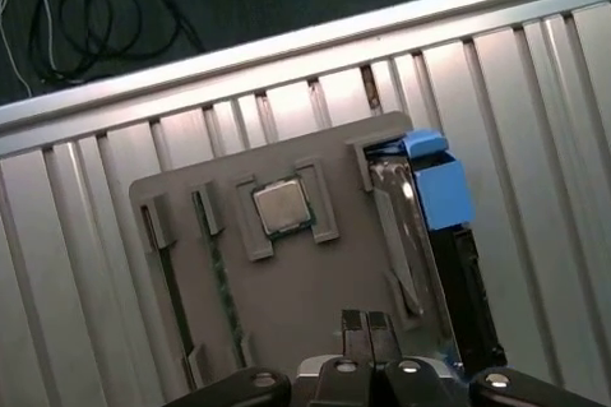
Input: Which is the more distant of the disk and the memory stick? Answer in a sentence.
Output: The memory stick is more distant.
Input: How wide is the processor where the fingers would close on it in inches? Tell me briefly.
Output: Approximately 1.3 in.
